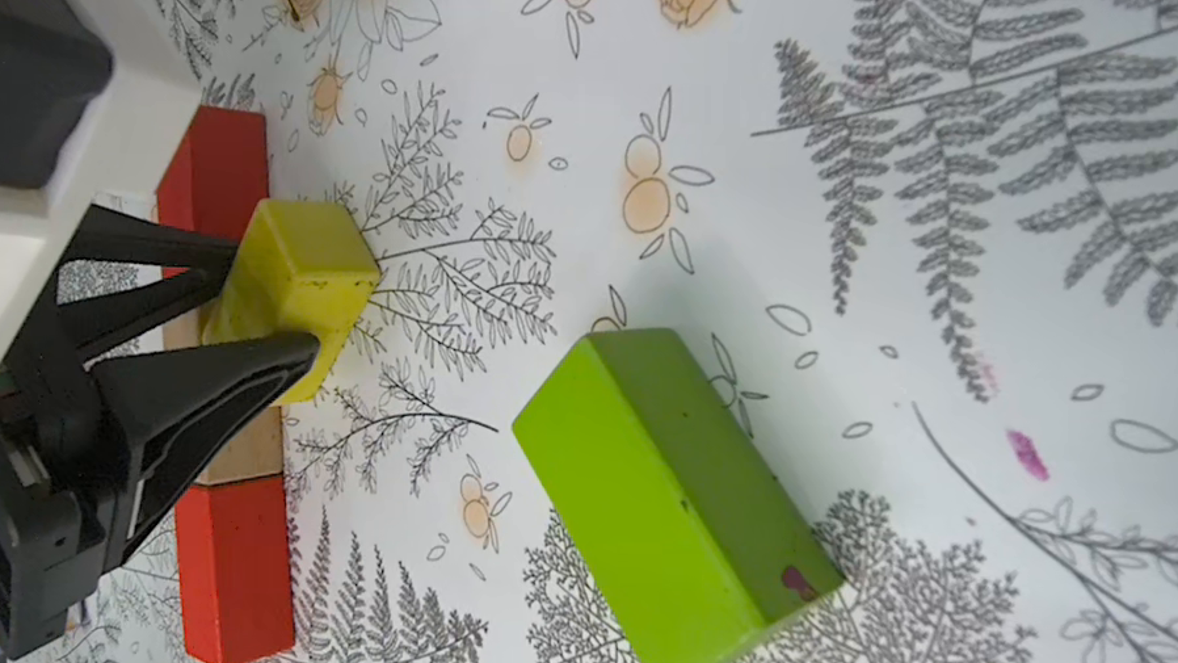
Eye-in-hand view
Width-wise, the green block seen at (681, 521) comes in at 4.0 cm.
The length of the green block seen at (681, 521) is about 6.1 cm.
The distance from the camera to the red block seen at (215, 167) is 29.6 cm.
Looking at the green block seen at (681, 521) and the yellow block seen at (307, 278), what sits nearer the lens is the green block.
